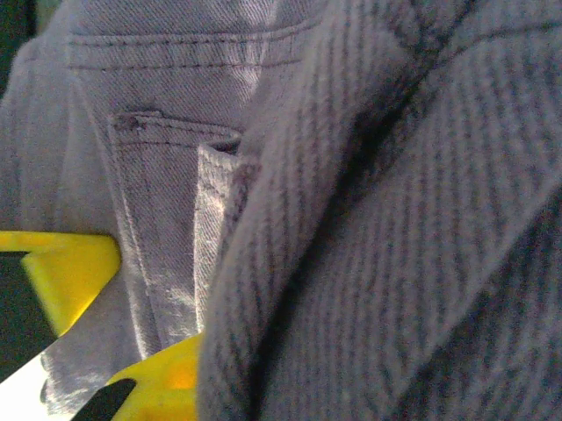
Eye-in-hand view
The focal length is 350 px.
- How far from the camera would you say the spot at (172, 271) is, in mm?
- 141 mm
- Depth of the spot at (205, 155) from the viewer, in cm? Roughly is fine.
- 12 cm
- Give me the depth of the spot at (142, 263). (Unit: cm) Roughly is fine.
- 14 cm
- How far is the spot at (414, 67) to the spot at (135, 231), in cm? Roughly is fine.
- 12 cm
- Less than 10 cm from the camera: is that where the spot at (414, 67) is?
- yes
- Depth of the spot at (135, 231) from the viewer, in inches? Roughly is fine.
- 5 in
